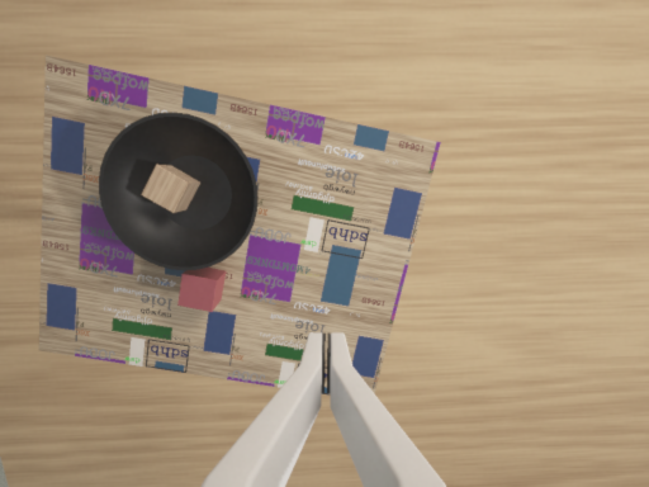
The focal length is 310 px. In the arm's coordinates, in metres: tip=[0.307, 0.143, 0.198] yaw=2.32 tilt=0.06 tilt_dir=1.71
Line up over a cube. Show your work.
Cube: pixel (202, 288)
Going straight down, the gripper lands at: (320, 268)
Offset right in the picture ≈ -0.102 m
Offset up in the picture ≈ -0.009 m
Picture right, in the arm's axes = (cos(yaw), sin(yaw)) = (cos(2.32), sin(2.32)) = (-0.681, 0.732)
Picture up, in the arm's axes = (-sin(yaw), cos(yaw)) = (-0.732, -0.681)
Move = offset right · picture right + offset up · picture up = -0.102 · (-0.681, 0.732) + (-0.009) · (-0.732, -0.681) = (0.076, -0.069) m
New position = tip + move = (0.307, 0.143) + (0.076, -0.069) = (0.383, 0.074) m
Length of the move = √(0.076² + (-0.069)²) = 0.103 m
Already lined up (within 0.02 m)? 0.103 ≥ 0.02, so no
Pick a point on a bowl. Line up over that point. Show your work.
Bowl: pixel (209, 207)
Going straight down, the gripper lands at: (320, 268)
Offset right in the picture ≈ -0.100 m
Offset up in the picture ≈ 0.059 m
Picture right, in the arm's axes = (cos(yaw), sin(yaw)) = (cos(2.32), sin(2.32)) = (-0.681, 0.732)
Picture up, in the arm's axes = (-sin(yaw), cos(yaw)) = (-0.732, -0.681)
Move = offset right · picture right + offset up · picture up = -0.100 · (-0.681, 0.732) + 0.059 · (-0.732, -0.681) = (0.025, -0.113) m
New position = tip + move = (0.307, 0.143) + (0.025, -0.113) = (0.332, 0.030) m
Length of the move = √(0.025² + (-0.113)²) = 0.116 m
Already lined up (within 0.02 m)? 0.116 ≥ 0.02, so no
